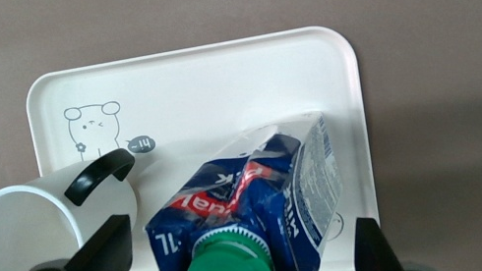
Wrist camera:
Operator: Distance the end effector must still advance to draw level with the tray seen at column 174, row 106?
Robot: 18.4 cm
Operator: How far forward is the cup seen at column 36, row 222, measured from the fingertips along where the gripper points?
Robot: 15.5 cm
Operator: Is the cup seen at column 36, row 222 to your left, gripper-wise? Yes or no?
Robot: yes
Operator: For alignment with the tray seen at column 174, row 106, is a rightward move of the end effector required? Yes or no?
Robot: no
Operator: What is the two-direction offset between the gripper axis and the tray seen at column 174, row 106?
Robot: left by 7.5 cm and up by 2.3 cm
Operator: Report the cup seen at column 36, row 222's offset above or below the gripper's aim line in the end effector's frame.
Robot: down by 7.4 cm
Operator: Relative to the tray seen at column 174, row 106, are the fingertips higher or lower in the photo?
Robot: lower
